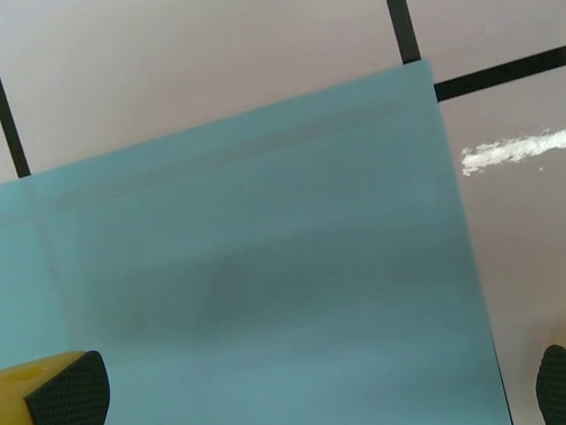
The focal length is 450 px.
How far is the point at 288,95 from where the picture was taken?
0.10 meters

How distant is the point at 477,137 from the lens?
9.4 centimetres

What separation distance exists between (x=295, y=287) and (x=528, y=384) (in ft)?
0.19

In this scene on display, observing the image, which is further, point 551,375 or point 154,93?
point 154,93

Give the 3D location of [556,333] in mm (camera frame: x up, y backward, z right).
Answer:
(-26, -95, 60)

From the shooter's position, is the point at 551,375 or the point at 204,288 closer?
the point at 551,375

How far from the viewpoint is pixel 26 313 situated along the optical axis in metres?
0.13

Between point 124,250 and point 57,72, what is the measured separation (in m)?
0.05

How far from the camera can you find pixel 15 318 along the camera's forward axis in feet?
0.42

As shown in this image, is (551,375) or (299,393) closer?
(551,375)

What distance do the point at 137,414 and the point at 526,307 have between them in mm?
101

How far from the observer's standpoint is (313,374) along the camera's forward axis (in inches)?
4.29

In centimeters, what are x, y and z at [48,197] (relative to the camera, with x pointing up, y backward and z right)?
(0.4, -11.9, -6.0)

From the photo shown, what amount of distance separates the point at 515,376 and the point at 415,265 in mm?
33

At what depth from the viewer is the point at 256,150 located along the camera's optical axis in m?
0.10

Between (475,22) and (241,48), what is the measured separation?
0.05 meters

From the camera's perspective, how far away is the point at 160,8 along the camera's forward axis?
10.6cm

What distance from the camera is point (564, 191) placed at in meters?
0.09

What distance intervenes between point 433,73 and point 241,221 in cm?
5.4

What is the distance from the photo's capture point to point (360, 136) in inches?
3.90

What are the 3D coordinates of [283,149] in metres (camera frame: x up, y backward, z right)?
(0.015, -0.104, 0.000)
